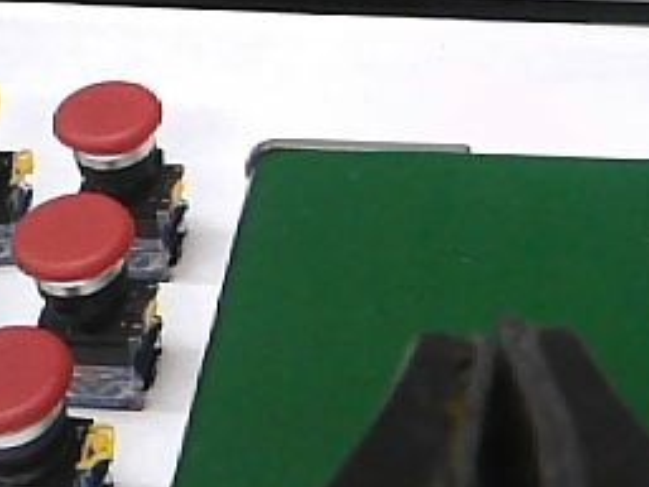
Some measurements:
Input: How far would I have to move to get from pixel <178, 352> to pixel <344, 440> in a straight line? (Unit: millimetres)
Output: 135 millimetres
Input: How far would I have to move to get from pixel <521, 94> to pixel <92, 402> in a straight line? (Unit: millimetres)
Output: 239 millimetres
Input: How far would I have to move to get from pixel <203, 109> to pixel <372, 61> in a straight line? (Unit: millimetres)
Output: 84 millimetres
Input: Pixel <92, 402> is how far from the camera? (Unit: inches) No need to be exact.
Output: 18 inches
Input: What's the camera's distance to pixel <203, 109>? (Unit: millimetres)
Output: 577 millimetres
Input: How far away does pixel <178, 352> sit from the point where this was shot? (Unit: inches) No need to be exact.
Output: 19 inches
